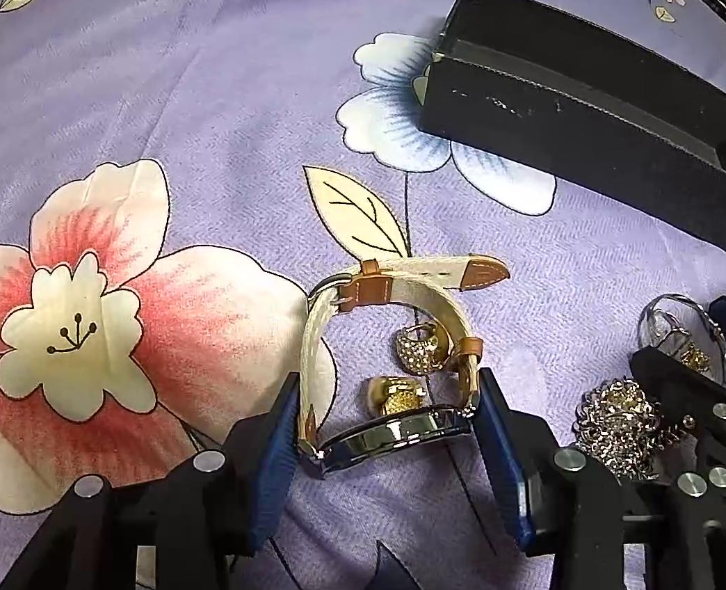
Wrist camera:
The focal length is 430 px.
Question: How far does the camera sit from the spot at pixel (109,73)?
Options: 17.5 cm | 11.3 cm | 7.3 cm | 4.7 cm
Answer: 17.5 cm

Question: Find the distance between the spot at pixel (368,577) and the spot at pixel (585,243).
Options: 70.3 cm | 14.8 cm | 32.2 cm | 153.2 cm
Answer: 14.8 cm

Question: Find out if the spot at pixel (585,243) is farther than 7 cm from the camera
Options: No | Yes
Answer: Yes

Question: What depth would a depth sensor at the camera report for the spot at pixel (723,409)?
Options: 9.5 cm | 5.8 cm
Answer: 9.5 cm

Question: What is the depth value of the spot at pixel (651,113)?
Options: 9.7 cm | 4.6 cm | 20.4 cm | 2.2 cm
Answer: 20.4 cm

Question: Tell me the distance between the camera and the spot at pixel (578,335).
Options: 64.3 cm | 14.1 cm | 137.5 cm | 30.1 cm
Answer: 14.1 cm

